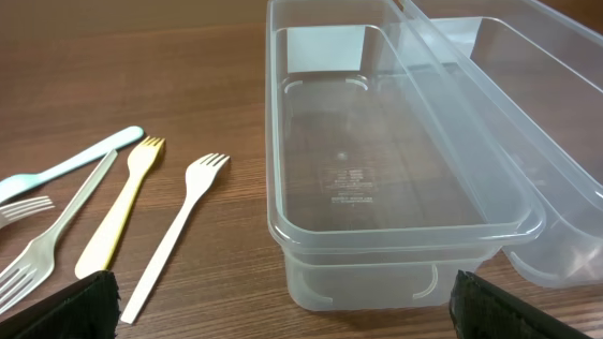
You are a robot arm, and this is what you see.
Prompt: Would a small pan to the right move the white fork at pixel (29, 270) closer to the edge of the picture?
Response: Yes

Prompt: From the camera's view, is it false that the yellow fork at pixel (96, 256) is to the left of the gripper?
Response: No

